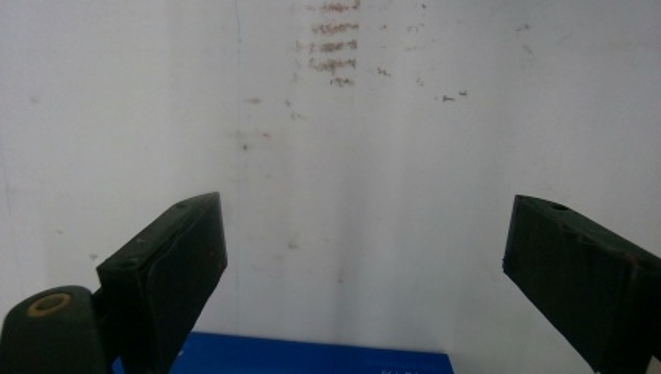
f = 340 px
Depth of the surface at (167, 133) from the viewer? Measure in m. about 0.234m
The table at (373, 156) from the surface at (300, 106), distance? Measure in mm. about 58mm
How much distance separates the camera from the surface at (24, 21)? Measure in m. about 0.227m
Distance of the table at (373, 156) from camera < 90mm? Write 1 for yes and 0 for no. 0
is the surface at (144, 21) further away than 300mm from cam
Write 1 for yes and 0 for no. 0
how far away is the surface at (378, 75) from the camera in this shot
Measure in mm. about 216mm
